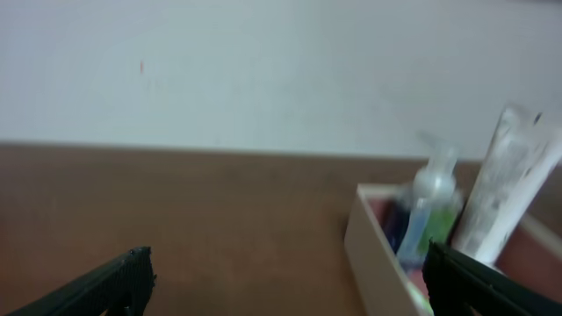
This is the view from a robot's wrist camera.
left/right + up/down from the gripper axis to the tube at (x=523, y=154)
24.1cm to the right and 4.9cm down
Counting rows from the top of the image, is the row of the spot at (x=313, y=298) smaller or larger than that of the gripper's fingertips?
larger
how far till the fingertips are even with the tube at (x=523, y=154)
18.6cm
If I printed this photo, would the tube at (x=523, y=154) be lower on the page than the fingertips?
no
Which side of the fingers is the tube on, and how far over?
24.1cm to the right
